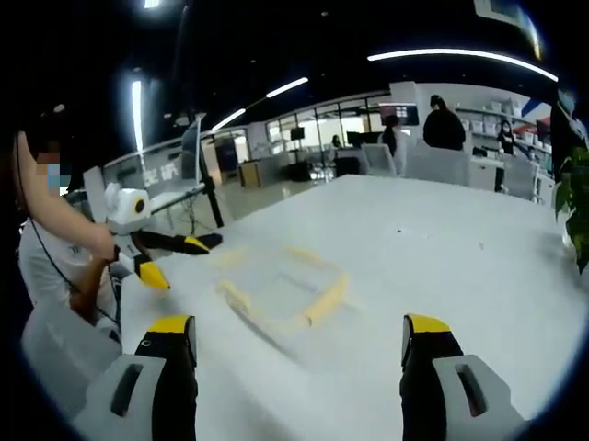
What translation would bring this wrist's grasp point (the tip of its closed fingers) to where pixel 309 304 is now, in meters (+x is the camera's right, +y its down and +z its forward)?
(0.006, 0.061, 0.146)

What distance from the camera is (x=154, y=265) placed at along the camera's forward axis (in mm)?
200

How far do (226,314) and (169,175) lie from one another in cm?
534.4

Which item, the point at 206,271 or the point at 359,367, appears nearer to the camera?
the point at 359,367

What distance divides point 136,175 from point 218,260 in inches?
211.80

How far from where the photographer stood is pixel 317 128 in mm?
5132

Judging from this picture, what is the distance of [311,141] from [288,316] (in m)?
5.697

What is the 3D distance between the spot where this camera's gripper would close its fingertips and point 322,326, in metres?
0.130

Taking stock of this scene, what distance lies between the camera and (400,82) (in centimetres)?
388.1

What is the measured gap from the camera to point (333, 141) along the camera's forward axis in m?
5.034

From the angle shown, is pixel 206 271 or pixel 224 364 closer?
pixel 224 364

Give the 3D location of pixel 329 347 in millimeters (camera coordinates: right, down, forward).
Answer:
(38, 145, 199)

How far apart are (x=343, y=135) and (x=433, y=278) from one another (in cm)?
560.8

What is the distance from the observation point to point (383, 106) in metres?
2.542

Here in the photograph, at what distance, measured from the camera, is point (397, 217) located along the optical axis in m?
0.496

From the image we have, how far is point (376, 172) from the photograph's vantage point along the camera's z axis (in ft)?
6.767

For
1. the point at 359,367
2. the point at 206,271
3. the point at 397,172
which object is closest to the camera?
the point at 359,367

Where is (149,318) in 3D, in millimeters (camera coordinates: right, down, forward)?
(-279, 173, 257)

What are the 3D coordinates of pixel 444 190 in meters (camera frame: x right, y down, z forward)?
(0.627, -0.154, 0.657)

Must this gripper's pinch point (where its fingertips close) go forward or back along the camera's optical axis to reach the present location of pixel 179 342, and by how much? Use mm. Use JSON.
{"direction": "back", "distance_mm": 62}

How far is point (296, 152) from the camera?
5013mm

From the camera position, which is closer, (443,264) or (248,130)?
(443,264)

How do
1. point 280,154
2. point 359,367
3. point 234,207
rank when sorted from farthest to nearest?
point 280,154 → point 234,207 → point 359,367

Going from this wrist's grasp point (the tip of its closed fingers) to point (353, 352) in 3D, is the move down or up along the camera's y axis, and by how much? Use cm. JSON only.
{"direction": "down", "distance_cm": 9.1}

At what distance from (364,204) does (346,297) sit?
1.385 feet

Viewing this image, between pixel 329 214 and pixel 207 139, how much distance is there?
18.122 ft

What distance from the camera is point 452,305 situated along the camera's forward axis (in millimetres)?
198
